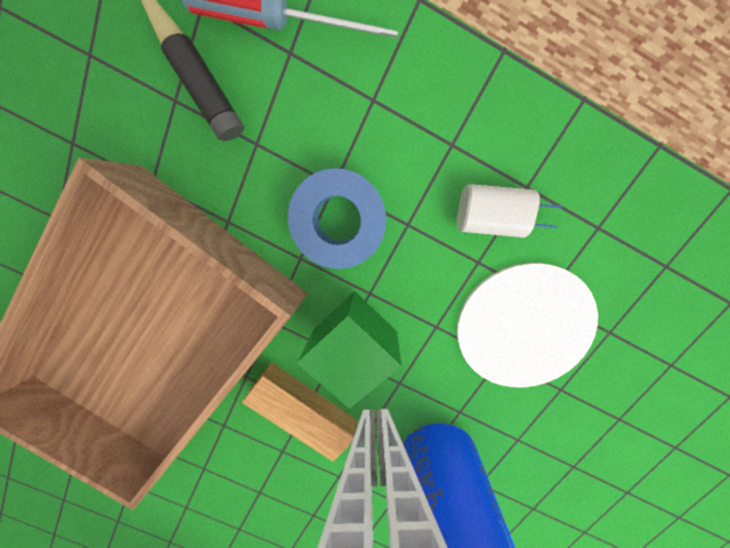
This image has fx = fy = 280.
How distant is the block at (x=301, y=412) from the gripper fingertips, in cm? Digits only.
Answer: 12.2
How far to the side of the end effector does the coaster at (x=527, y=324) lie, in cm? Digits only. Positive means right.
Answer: +11.7
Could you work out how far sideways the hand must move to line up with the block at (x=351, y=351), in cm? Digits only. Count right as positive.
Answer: -1.3
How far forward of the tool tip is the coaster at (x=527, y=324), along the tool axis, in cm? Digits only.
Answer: 9.0
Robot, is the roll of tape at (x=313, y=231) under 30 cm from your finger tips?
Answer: Yes.
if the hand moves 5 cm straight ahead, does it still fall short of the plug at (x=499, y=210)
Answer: Yes.
